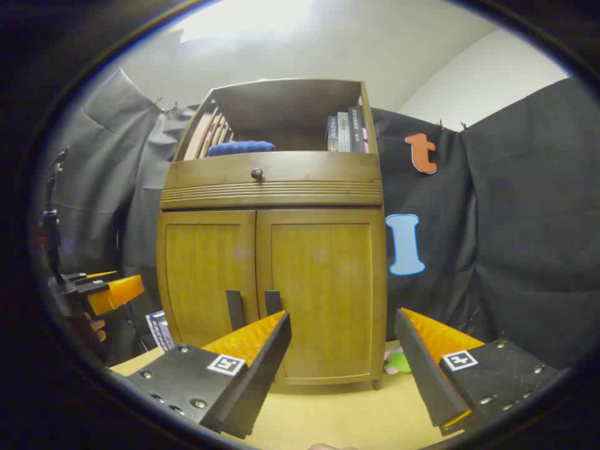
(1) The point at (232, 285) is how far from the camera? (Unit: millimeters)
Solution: The depth is 442 millimeters.
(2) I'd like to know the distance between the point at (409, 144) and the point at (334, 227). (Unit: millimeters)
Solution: Roughly 896 millimeters in a straight line.
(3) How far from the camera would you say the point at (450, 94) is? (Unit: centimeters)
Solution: Depth: 102.9 centimeters.
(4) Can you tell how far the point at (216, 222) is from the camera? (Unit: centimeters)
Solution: Roughly 46.0 centimeters.
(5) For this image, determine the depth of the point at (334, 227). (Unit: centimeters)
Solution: About 43.8 centimeters.
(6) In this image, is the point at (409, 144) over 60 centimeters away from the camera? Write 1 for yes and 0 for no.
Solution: 1
